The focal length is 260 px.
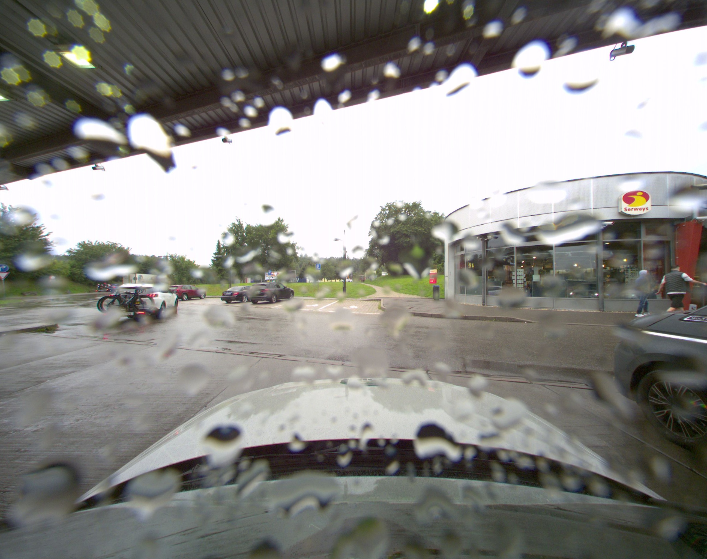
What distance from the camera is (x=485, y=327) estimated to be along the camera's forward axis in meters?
8.39

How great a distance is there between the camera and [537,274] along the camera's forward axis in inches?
479

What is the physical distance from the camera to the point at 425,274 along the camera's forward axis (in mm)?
39849

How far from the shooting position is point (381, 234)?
42.1 meters

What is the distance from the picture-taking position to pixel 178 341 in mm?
6962

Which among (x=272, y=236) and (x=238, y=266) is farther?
(x=238, y=266)

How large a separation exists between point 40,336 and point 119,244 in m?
71.0

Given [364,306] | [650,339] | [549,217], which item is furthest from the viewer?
[364,306]

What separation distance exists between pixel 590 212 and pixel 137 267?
101m

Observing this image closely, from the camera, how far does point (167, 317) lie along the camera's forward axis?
11351mm

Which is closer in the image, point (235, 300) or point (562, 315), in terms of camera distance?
point (562, 315)

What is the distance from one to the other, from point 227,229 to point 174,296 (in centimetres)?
4785

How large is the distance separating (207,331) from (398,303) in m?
10.0

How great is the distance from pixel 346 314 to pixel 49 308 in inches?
2205

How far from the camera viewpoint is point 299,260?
186ft

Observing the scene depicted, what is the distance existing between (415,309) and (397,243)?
111 ft

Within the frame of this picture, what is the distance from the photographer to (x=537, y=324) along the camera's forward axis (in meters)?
8.61

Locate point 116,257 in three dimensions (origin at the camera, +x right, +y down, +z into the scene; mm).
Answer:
(-53057, -4439, 57932)

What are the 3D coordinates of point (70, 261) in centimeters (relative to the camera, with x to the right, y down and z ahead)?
(-5647, -322, 5190)

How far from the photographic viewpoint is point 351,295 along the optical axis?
2399 centimetres

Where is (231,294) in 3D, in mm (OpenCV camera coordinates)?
(-10309, 1334, 21457)

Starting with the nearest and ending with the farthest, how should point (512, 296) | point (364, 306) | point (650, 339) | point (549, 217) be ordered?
point (650, 339) < point (549, 217) < point (512, 296) < point (364, 306)
